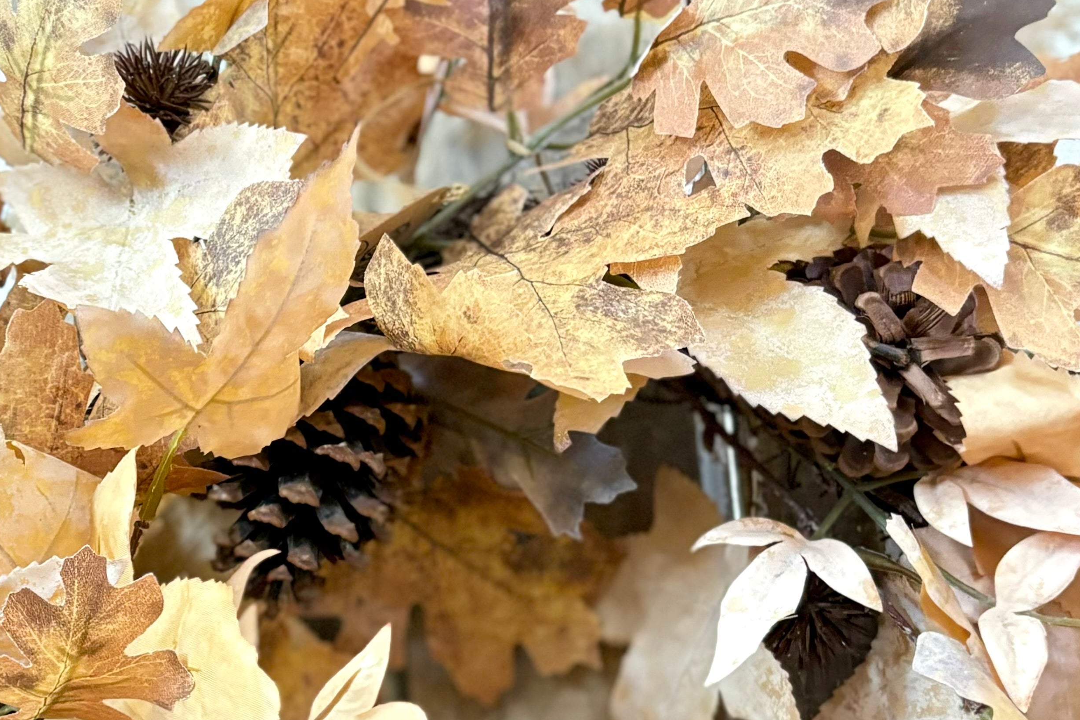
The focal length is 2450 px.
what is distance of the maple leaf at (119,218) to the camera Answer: about 18.1 in
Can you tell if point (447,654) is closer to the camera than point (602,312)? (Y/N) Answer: N
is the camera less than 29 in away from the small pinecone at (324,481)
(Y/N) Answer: Y
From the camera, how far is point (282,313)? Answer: about 16.8 in
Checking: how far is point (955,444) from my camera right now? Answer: about 18.3 in
